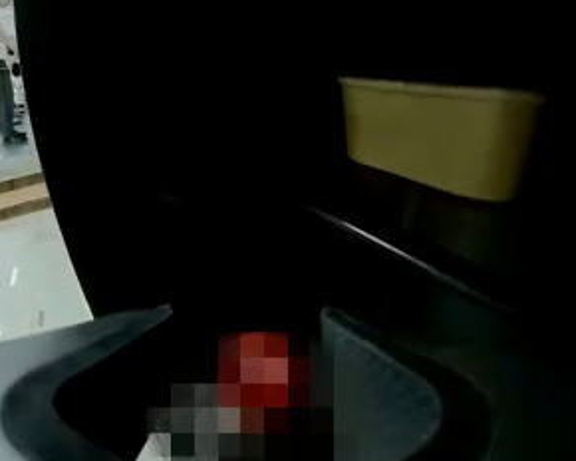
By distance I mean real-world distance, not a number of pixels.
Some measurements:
Query: How far are point (26, 223) and point (4, 273) from each other? A rough figure will do. Tell me briefly.
Result: Just about 2 ft.
Query: Range to point (84, 305)? A rough figure will do. Tell me briefly.
Result: Approximately 4 ft.
Query: closer one? point (40, 245) / point (4, 273)
Tell me briefly.
Result: The nearer one is point (4, 273).
Query: How far off is point (40, 245) from point (84, 305)? A rough figure will do. Tell me briefly.
Result: Looks like 2 ft.
Query: Depth estimate for point (26, 223), please. A rough figure will do. Tell me briefly.
Result: About 6 ft.
